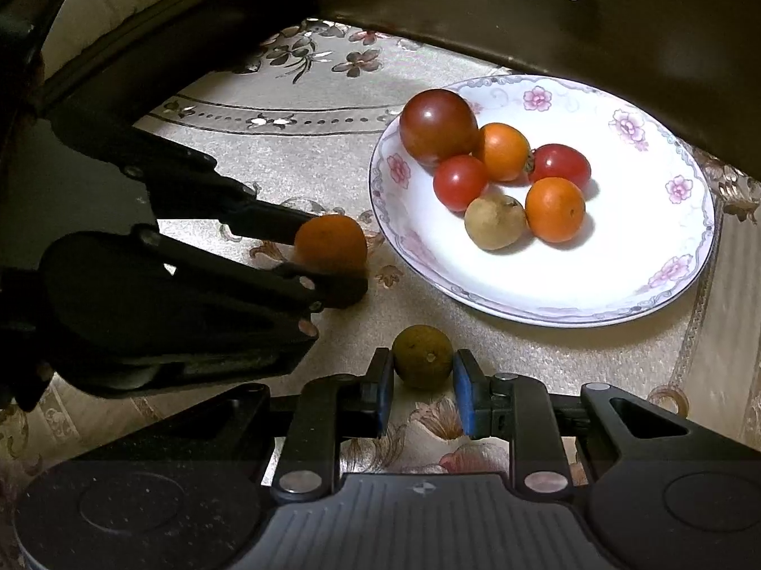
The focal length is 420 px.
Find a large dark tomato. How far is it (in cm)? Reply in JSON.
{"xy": [438, 126], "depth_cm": 20.2}
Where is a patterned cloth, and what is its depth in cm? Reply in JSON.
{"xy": [754, 353], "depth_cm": 16.4}
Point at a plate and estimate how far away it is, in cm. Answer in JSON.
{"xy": [641, 246], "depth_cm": 19.4}
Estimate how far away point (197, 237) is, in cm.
22.1
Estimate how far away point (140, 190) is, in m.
0.118
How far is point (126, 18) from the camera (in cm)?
25.3
